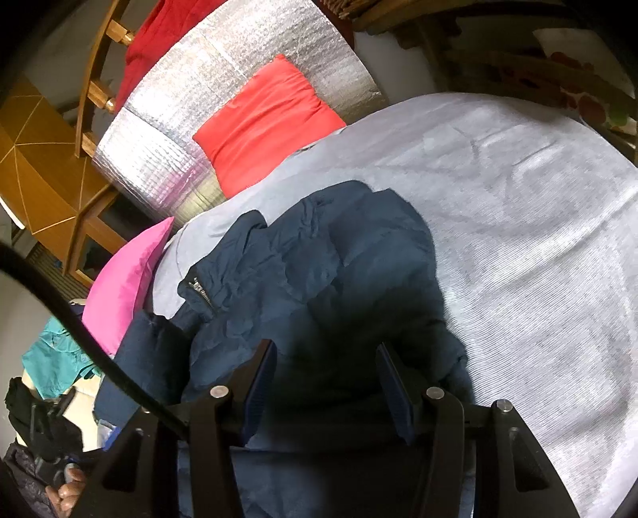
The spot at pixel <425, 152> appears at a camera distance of 9.8 in.
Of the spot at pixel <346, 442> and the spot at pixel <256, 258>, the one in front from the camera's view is the spot at pixel <346, 442>.
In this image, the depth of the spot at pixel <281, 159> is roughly 21.9 in.
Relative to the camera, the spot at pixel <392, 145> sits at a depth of 12.0 in.
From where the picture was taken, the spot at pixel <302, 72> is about 21.1 in away.
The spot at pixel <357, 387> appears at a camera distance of 5.1 in.
